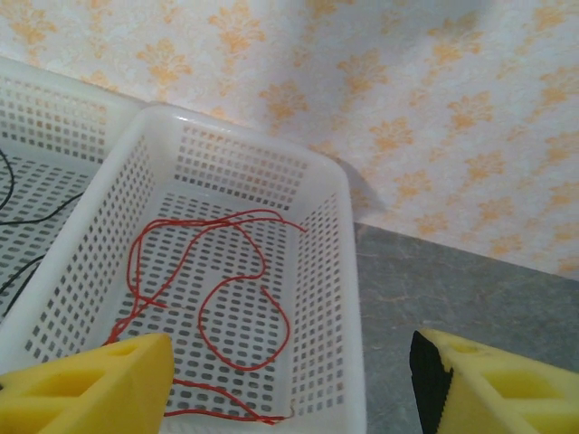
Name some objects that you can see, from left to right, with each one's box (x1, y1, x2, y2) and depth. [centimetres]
1. white plastic basket: [0, 107, 365, 434], 46.0 cm
2. white plastic basket: [0, 58, 139, 321], 43.6 cm
3. red wire: [104, 209, 306, 425], 36.8 cm

